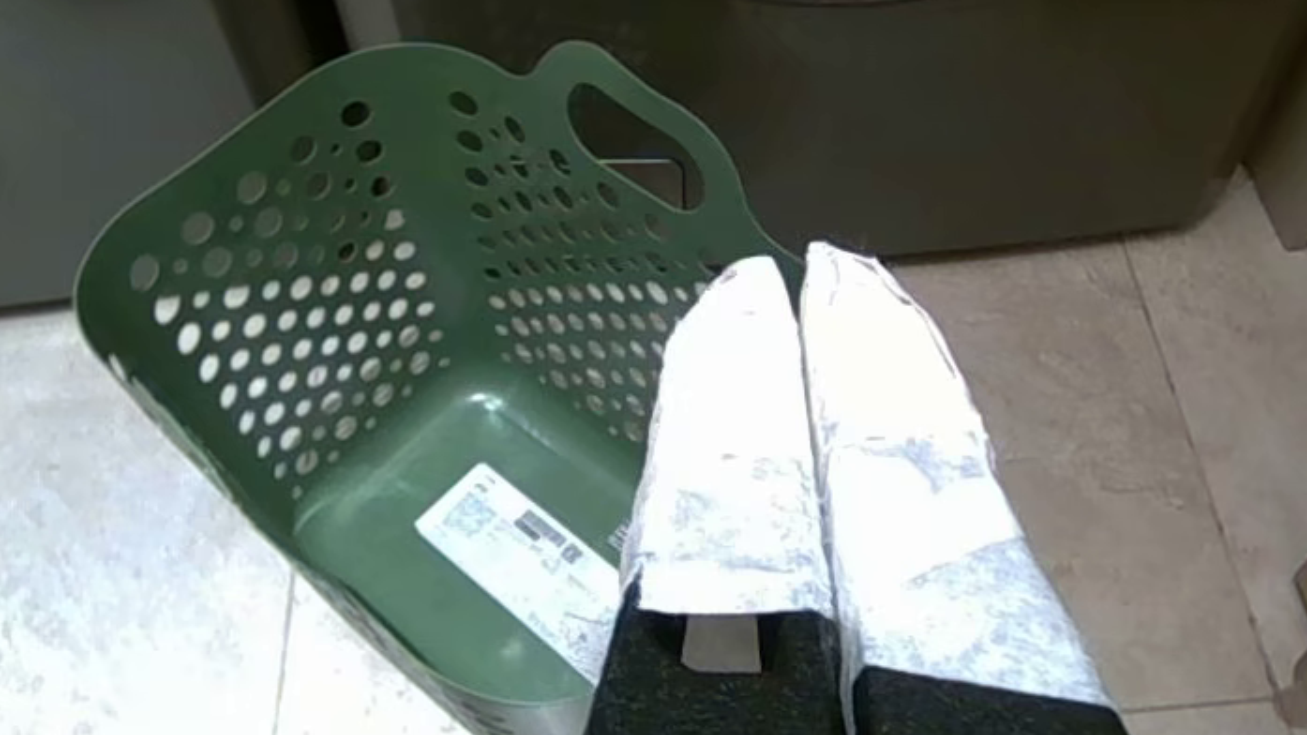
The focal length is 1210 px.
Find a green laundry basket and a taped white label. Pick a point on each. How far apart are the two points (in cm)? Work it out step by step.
Green laundry basket: at (377, 304), depth ≈ 81.0 cm
Taped white label: at (503, 539), depth ≈ 84.0 cm
Difference across the image ≈ 18.1 cm
Depth difference = 84.0 - 81.0 = 3.0 cm
Distance = √(difference across the image² + depth difference²) = √(18.1² + 3.0²) = 18.3 cm
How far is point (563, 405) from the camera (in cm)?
87.1
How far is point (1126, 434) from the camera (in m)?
0.89
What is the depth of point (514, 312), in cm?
84.3
